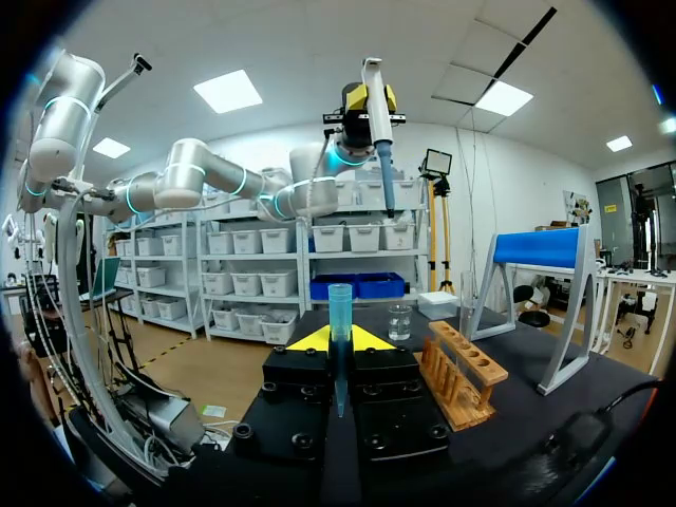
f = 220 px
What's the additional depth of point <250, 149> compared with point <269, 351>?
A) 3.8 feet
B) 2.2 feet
B)
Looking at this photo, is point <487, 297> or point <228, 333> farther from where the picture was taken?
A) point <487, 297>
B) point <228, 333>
A)
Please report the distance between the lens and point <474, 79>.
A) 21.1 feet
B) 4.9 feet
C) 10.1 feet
B)
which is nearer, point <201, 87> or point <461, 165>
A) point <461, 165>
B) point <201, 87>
B)
